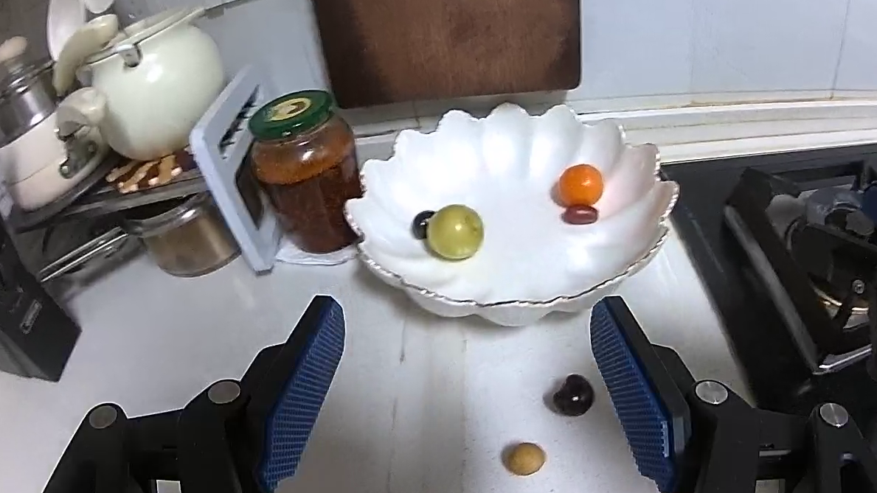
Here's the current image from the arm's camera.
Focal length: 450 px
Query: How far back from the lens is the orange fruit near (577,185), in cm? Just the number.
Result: 42.1
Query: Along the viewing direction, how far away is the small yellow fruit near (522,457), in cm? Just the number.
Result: 23.9
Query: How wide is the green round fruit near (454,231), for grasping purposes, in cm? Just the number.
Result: 4.8
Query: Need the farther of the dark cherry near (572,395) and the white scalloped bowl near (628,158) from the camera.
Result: white scalloped bowl
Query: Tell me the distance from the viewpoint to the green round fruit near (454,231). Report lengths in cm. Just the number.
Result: 37.8
